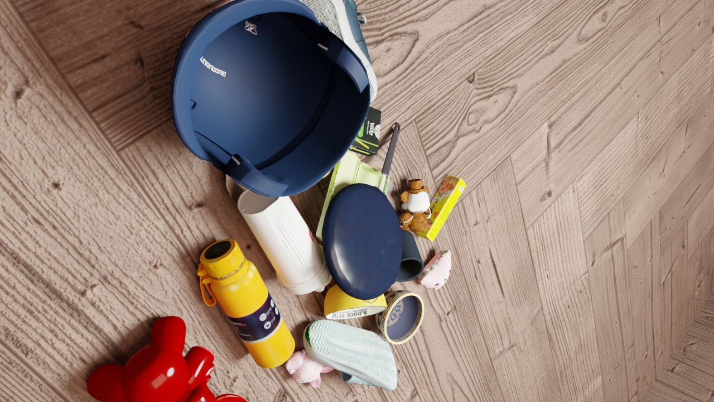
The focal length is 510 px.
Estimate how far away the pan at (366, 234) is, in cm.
90.7
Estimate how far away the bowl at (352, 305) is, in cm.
96.5
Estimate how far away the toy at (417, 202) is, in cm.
104.0
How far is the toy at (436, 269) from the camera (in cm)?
114.6
